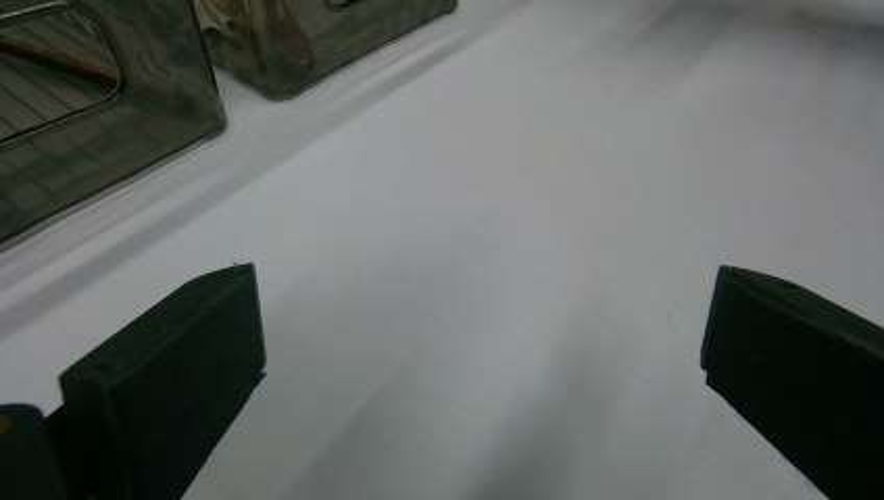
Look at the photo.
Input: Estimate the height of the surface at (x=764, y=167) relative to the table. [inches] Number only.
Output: 0
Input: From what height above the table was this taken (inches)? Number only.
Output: 5
